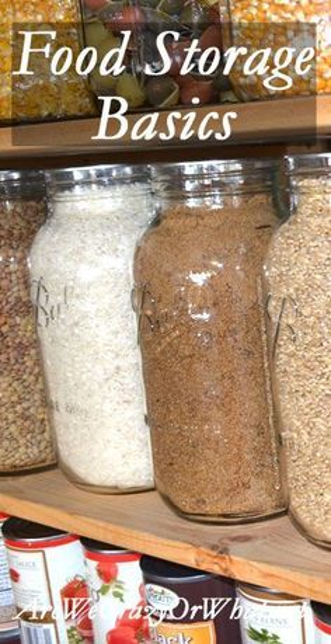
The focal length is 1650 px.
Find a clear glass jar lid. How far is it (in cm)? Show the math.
Position in the image: (215, 176)
Edges: (152, 178), (275, 173)
Span in pixels = sqrt((275 - 152)**2 + (178 - 173)**2) = 123 px
Actual span ~ 8.4 cm
Distance from the camera = focal length * actual span / span in pixels = 1650 * 8.4 / 123 = 112.7 cm
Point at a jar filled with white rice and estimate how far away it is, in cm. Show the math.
Position in the image: (94, 323)
Edges: (86, 169), (100, 491)
Span in pixels = sqrt((100 - 86)**2 + (491 - 169)**2) = 322 px
Actual span ~ 23.7 cm
Distance from the camera = focal length * actual span / span in pixels = 1650 * 23.7 / 322 = 121.4 cm
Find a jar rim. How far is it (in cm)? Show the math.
Position in the image: (213, 167)
Edges: (152, 171), (279, 163)
Span in pixels = sqrt((279 - 152)**2 + (171 - 163)**2) = 127 px
Actual span ~ 8.7 cm
Distance from the camera = focal length * actual span / span in pixels = 1650 * 8.7 / 127 = 113.0 cm
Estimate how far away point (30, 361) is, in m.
1.29
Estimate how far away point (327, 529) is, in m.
1.06
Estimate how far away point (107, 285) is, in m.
1.19
